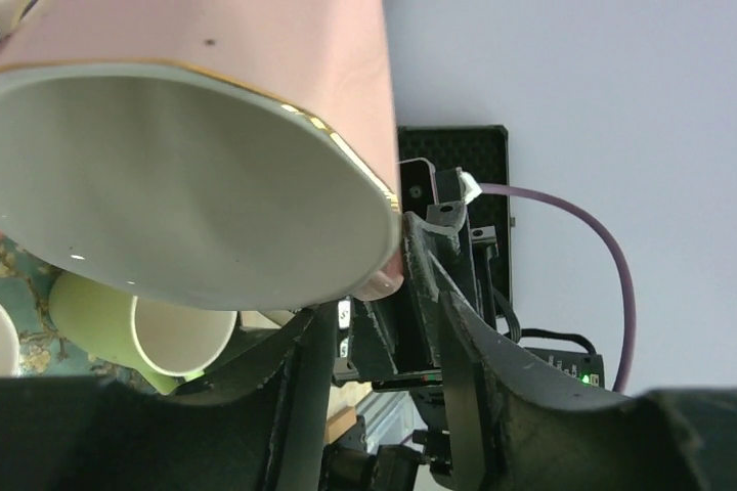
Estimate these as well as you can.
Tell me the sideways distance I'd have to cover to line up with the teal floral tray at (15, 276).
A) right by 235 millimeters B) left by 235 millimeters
B

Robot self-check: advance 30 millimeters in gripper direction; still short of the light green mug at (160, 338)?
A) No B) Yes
B

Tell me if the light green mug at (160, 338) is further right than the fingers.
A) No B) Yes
A

